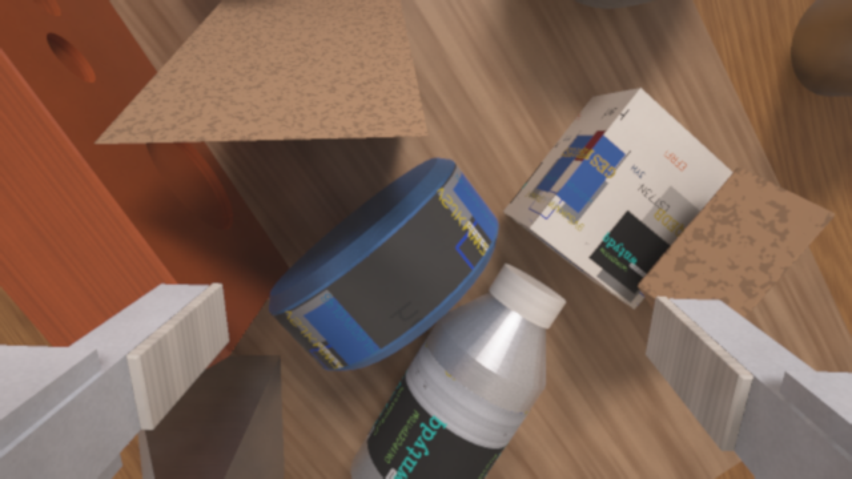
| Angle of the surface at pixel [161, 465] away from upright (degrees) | 0 |
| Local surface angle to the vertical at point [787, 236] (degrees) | 46 |
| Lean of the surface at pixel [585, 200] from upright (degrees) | 90 |
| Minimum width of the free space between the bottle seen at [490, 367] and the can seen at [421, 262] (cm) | 2 |
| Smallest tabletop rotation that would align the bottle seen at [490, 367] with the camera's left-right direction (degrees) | 59 |
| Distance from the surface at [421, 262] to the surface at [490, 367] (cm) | 7 |
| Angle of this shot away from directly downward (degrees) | 14 |
